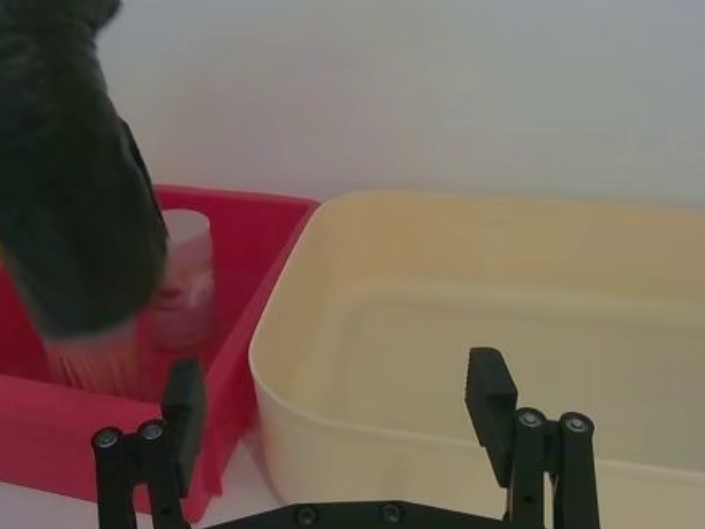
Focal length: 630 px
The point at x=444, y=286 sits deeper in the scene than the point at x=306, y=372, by 7.9 centimeters.
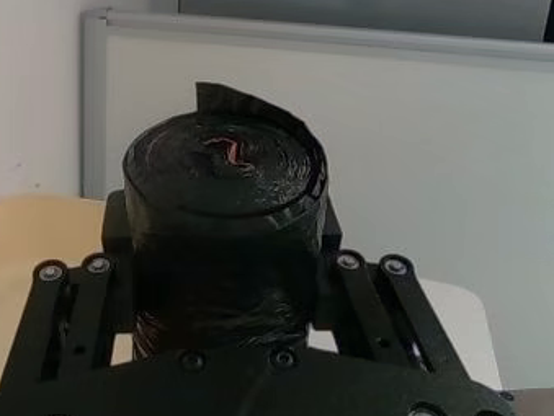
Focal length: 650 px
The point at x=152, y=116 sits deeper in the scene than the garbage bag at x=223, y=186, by 64.3 centimeters.
